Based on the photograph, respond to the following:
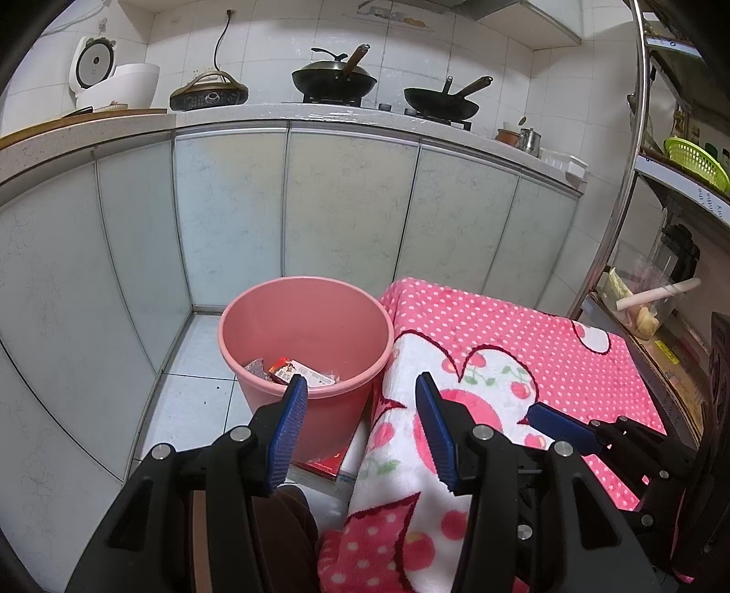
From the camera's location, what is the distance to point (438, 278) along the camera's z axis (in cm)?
103.4

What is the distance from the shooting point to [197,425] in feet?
2.122

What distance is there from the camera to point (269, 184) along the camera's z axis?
75.3cm

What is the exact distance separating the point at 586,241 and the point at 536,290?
35.1 cm

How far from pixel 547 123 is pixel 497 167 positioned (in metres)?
0.674

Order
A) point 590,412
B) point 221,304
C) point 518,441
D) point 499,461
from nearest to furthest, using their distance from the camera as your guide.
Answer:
point 499,461
point 518,441
point 590,412
point 221,304

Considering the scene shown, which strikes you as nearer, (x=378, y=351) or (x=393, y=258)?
(x=378, y=351)

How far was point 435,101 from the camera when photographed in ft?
2.681

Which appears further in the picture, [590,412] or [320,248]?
[320,248]

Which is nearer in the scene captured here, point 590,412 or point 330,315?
point 590,412

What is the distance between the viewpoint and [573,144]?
83.3cm

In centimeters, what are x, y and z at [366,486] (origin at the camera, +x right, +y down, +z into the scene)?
(0.3, 14.4, 19.7)

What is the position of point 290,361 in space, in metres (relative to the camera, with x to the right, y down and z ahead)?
(-0.120, 0.086, 0.451)

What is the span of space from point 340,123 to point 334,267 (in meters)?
0.479

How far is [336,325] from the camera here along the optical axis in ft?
1.479

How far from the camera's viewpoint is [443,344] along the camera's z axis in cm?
35.7

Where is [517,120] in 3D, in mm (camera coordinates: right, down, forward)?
(863, -1054, 1129)

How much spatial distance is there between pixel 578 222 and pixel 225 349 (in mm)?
1313

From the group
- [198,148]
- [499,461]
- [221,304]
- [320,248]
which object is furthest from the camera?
[221,304]

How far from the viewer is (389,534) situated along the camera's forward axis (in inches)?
6.26

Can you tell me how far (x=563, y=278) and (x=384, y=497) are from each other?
4.114 ft

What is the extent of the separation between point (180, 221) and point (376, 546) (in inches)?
38.89

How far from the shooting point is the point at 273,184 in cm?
75.4
